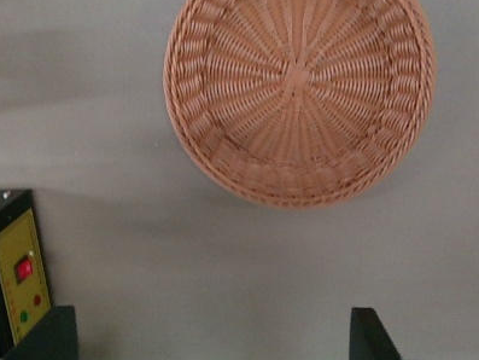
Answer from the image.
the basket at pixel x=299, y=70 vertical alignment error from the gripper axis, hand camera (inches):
up: 3.8
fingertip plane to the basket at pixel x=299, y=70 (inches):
15.8
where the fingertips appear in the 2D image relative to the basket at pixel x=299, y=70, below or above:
below
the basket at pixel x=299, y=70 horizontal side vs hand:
right
